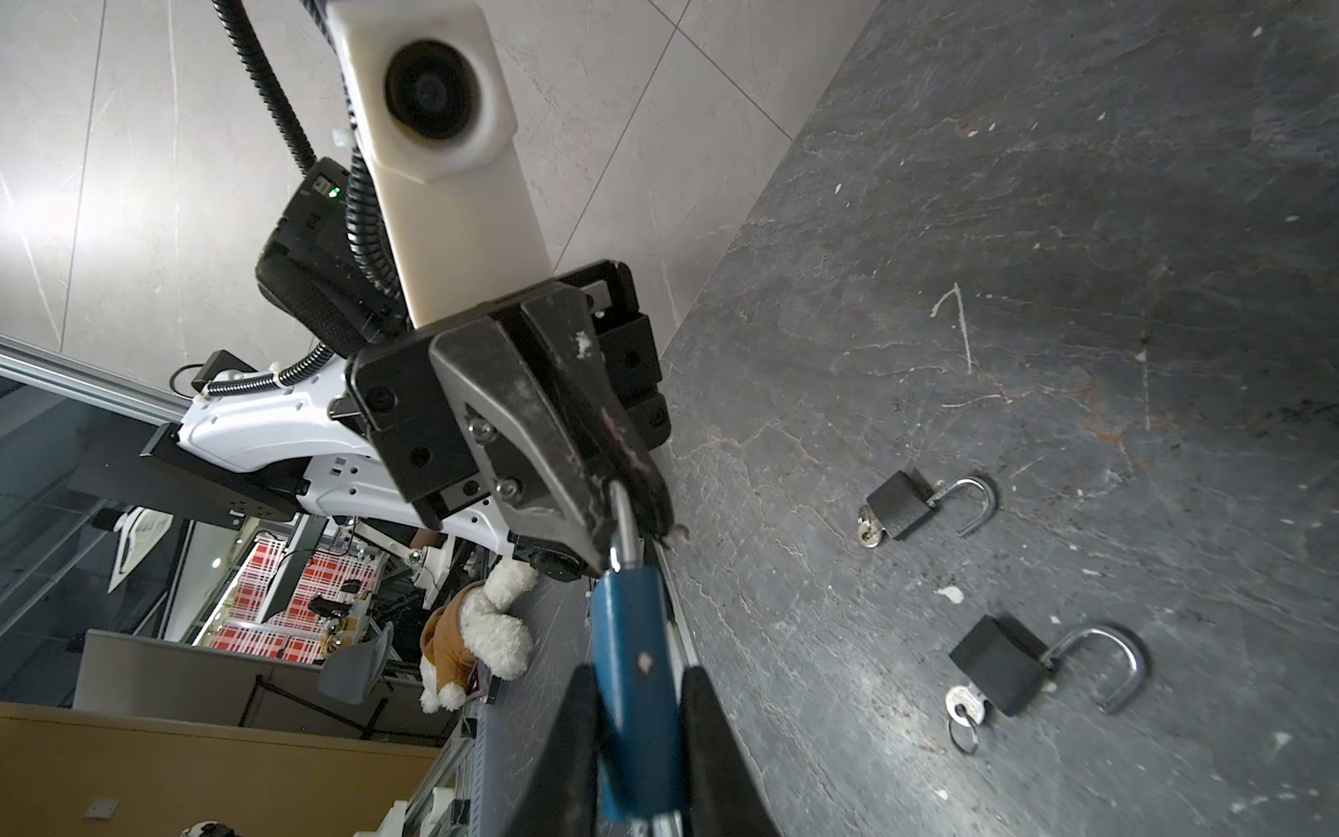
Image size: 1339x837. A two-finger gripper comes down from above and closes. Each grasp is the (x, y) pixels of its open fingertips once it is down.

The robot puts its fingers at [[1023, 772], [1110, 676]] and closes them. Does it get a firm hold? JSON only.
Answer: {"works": false, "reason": "misses"}

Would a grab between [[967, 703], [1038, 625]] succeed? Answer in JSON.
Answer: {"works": true}

